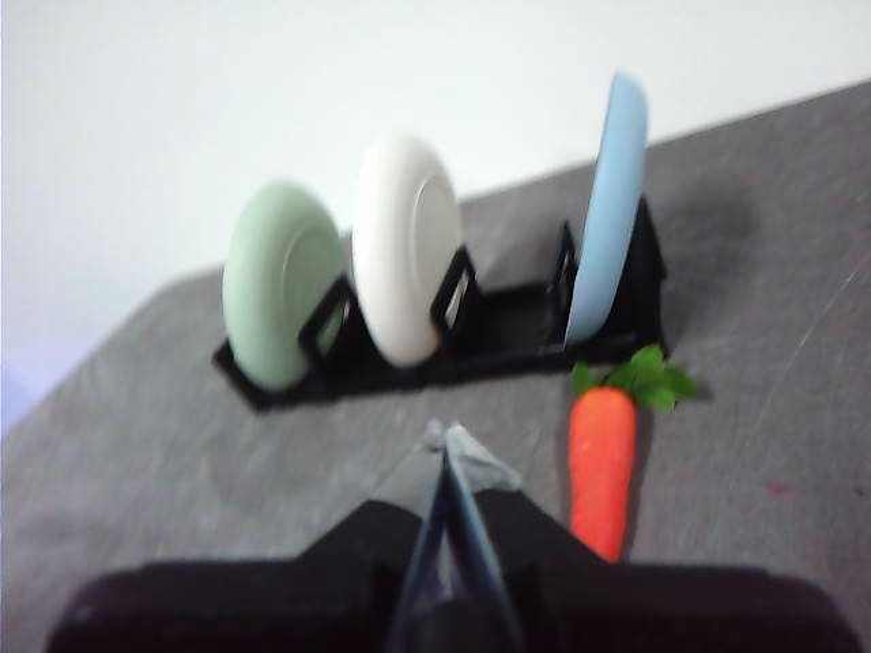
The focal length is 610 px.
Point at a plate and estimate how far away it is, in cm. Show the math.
Position in the image: (286, 259)
Endpoints: (244, 372), (309, 193)
Size in the image = √((309 - 244)² + (372 - 193)²) = 190 px
Physical size ≈ 16.9 cm
Depth = focal length · physical size / size in the image = 610 · 16.9 / 190 = 54.3 cm
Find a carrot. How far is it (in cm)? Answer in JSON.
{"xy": [603, 414], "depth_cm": 37.9}
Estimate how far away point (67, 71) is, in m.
0.856
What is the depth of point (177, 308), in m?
0.964
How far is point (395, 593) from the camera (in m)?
0.071
